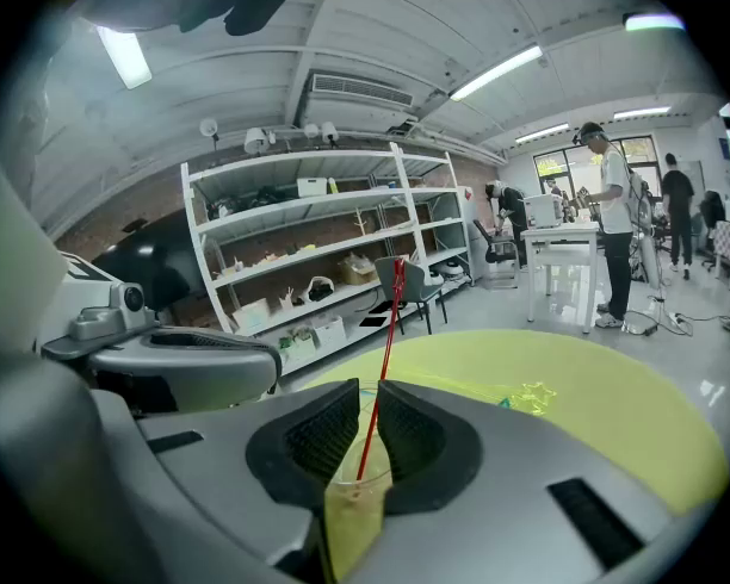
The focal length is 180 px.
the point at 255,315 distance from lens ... 4.4ft
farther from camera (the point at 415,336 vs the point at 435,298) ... The point at 435,298
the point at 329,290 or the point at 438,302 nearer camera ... The point at 329,290
